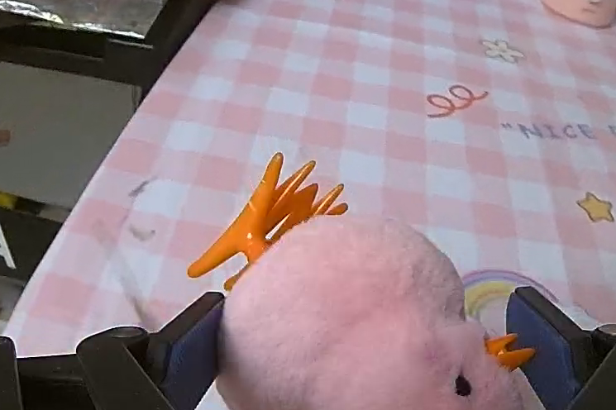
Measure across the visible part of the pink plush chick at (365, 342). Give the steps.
Real span ≈ 5.5 cm
Endpoints: (221, 340), (484, 345)
Span in the image = √((484 - 221)² + (345 - 340)²) = 263 px
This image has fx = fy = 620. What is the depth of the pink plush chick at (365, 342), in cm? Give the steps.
Depth = focal length × real span / span in the image = 620 × 5.5 / 263 = 13.0 cm
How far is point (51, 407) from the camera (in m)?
0.085
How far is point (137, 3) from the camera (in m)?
0.369
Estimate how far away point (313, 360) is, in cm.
11.7
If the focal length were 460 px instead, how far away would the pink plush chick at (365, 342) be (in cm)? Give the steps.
Depth = focal length × real span / span in the image = 460 × 5.5 / 263 = 9.6 cm
